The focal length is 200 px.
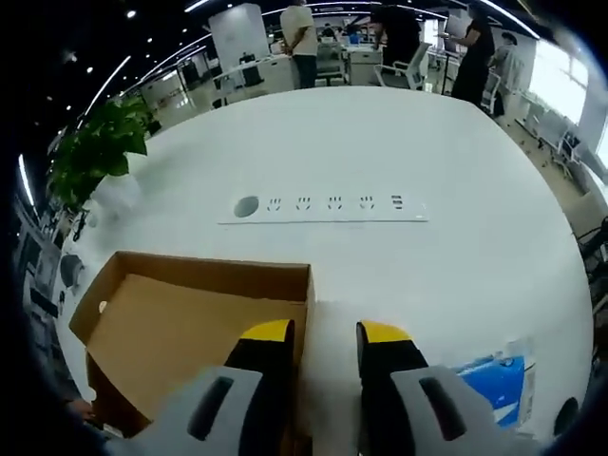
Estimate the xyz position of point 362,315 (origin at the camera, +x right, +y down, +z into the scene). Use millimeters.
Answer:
(42, 83, 183)

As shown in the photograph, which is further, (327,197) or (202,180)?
(202,180)

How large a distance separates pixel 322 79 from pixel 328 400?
2942 millimetres

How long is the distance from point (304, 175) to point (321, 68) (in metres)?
2.641

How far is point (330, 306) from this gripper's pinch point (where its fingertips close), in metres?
0.067

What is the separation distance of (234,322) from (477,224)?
319 mm

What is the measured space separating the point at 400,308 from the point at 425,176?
21.3cm

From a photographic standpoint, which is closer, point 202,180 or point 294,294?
point 294,294

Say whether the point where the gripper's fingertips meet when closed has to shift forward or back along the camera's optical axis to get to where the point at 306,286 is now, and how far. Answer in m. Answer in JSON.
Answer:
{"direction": "forward", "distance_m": 0.019}

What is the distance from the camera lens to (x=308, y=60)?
6.140 feet

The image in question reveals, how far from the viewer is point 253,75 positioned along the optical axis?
2.700 metres

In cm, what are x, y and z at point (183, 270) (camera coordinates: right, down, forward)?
(-12.9, 3.6, 15.6)

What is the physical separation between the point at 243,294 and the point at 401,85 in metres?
2.068

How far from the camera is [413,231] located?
0.228m

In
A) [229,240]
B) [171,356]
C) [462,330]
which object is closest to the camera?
[171,356]

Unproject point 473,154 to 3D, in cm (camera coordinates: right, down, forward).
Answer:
(32.9, -16.7, 30.9)

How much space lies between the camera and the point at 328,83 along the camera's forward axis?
92.29 inches

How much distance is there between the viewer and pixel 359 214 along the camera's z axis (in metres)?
0.252

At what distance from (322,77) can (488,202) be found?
107.51 inches

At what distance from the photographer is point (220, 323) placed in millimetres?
149

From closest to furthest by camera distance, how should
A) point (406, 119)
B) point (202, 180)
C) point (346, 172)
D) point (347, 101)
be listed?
point (346, 172) → point (202, 180) → point (406, 119) → point (347, 101)

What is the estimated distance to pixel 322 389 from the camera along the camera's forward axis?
0.145 meters

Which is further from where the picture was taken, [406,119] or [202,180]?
[406,119]

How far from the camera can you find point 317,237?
0.240m

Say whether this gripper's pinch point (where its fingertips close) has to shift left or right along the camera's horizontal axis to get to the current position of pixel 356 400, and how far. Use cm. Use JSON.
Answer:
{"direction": "right", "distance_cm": 2.3}

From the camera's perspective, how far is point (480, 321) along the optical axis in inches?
6.00

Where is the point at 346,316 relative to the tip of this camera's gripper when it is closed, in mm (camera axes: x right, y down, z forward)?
(15, 28, 57)
